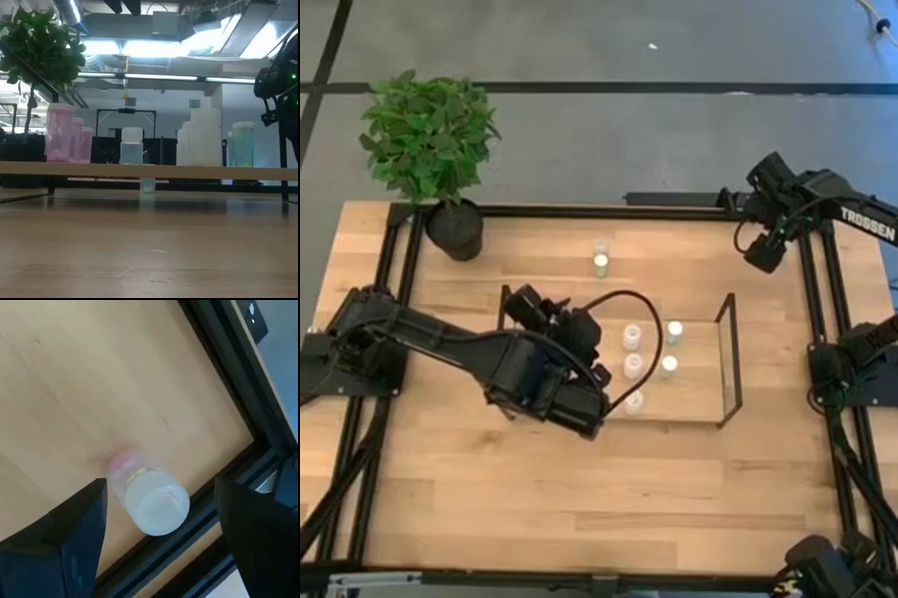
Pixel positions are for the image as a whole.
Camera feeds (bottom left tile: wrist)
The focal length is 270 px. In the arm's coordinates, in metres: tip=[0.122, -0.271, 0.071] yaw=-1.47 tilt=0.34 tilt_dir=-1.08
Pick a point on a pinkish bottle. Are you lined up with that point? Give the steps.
Pinkish bottle: at (147, 498)
Going straight down, the gripper lands at: (110, 449)
Offset right in the picture ≈ 0.006 m
Offset up in the picture ≈ -0.014 m
Picture right, in the arm's axes = (cos(yaw), sin(yaw)) = (cos(-1.47), sin(-1.47)) = (0.101, -0.995)
Picture up, in the arm's axes = (-sin(yaw), cos(yaw)) = (0.995, 0.101)
Move = offset right * picture right + offset up * picture up = 0.006 * (0.101, -0.995) + (-0.014) * (0.995, 0.101) = (-0.013, -0.007) m
Goal = tip + move = (0.122, -0.271) + (-0.013, -0.007) = (0.109, -0.278) m
Length of the move = sqrt((-0.013)^2 + (-0.007)^2) = 0.015 m
Lined up (within 0.02 m)? 0.015 < 0.02, so yes
